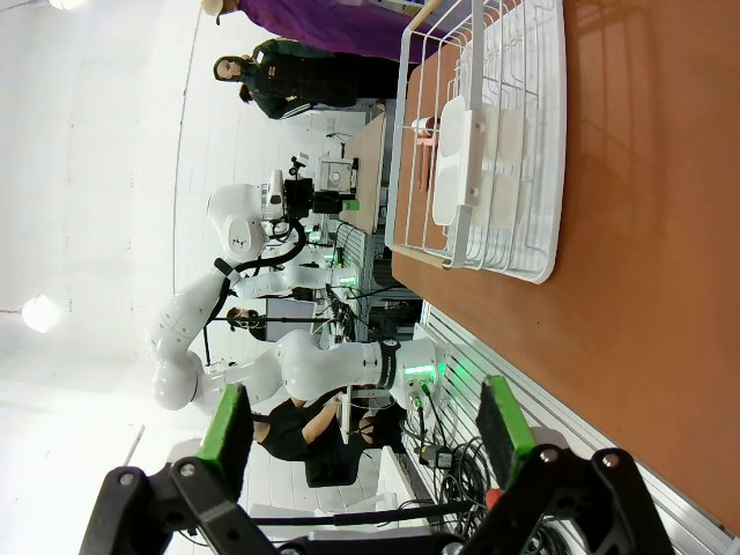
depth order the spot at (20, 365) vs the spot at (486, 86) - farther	The spot at (20, 365)
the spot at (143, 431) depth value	10 feet
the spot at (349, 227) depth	9 feet
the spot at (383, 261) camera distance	8 feet
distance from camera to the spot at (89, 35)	11 feet
